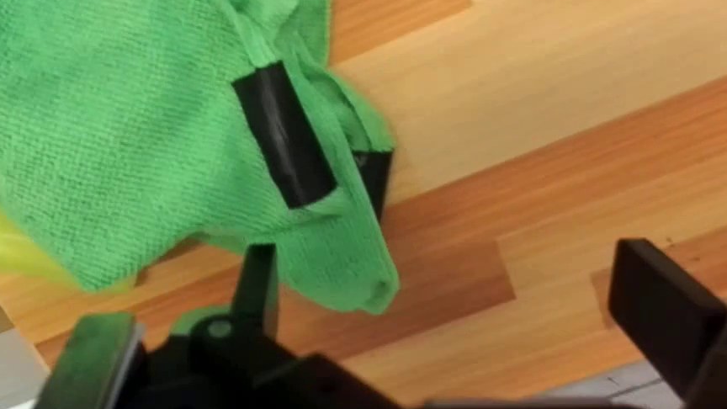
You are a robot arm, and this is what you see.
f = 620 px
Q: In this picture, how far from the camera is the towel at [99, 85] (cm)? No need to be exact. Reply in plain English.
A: The towel at [99, 85] lies at roughly 19 cm from the camera.
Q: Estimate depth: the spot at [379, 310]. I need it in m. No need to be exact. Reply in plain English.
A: In this image, the depth of the spot at [379, 310] is roughly 0.24 m.
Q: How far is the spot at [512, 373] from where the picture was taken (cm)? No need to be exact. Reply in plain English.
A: Measured from the camera, the spot at [512, 373] is 27 cm away.
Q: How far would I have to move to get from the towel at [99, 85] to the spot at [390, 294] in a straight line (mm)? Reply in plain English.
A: In the real scene, the towel at [99, 85] and the spot at [390, 294] are separated by 126 mm, point to point.
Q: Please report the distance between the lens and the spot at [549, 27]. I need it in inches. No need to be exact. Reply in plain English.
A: The distance between the lens and the spot at [549, 27] is 9 in.
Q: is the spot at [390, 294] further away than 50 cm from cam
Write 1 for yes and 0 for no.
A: 0
